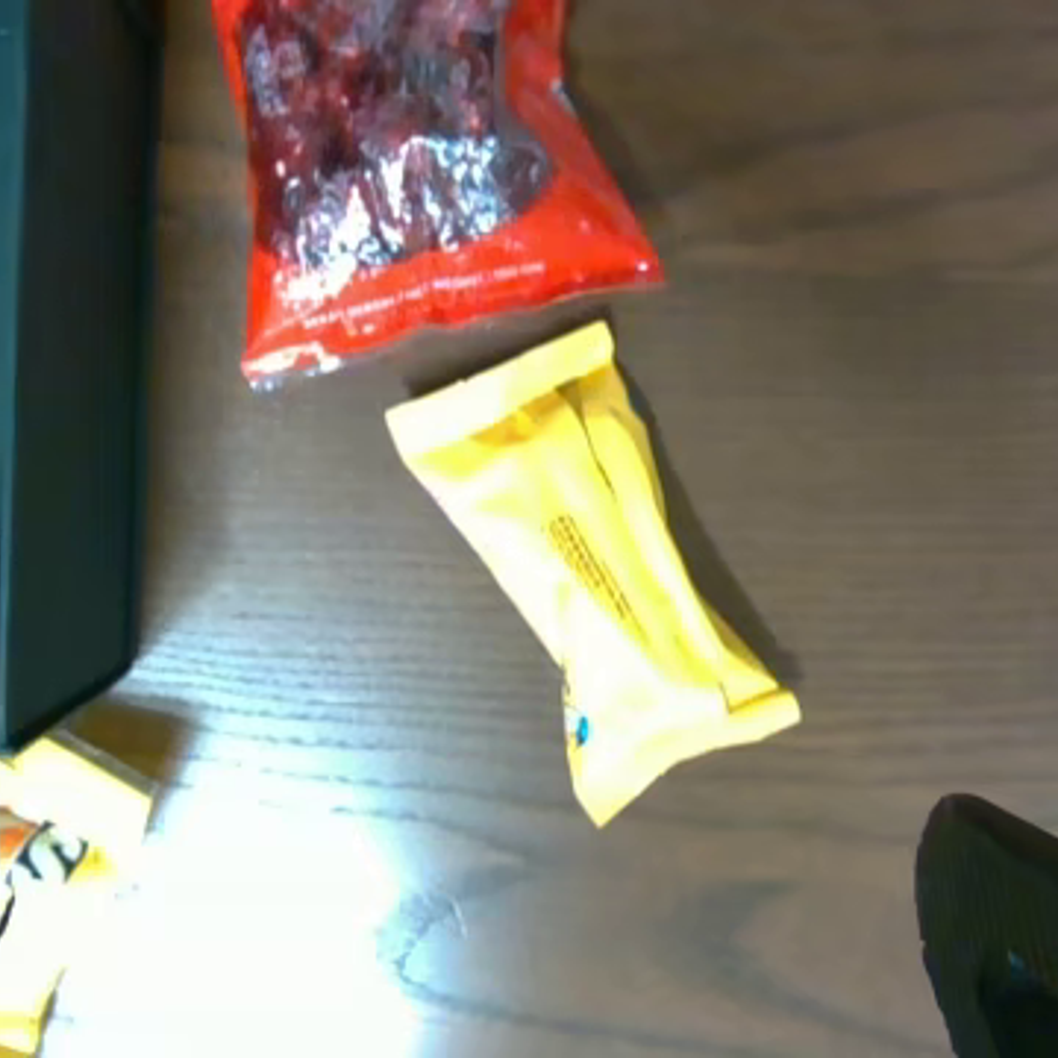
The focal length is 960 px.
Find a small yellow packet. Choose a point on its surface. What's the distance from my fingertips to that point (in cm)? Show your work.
Where the fingertips would meet: pixel (435, 875), depth: about 9.5 cm
Small yellow packet: pixel (521, 442), depth: about 25.1 cm
Forward = object depth - fingertip depth = 25.1 - 9.5 = 15.6 cm
Right of the fingertips: about 2.2 cm
Down from the fingertips: about -5.7 cm
Total distance = sqrt(forward^2 + right^2 + down^2) = sqrt(15.6^2 + 2.2^2 + (-5.7)^2) = 16.8 cm
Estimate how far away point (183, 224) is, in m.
0.268
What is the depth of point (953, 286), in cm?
26.8
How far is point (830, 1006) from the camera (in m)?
0.287
